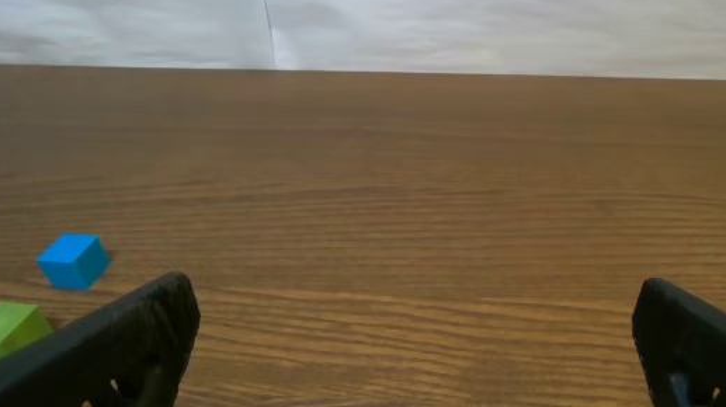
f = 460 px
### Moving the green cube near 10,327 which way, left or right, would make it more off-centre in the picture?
Left.

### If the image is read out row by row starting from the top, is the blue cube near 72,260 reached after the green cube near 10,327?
No.

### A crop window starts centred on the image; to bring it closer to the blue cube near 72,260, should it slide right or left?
Left.

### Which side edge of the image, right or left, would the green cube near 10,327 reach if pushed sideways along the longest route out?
Right.

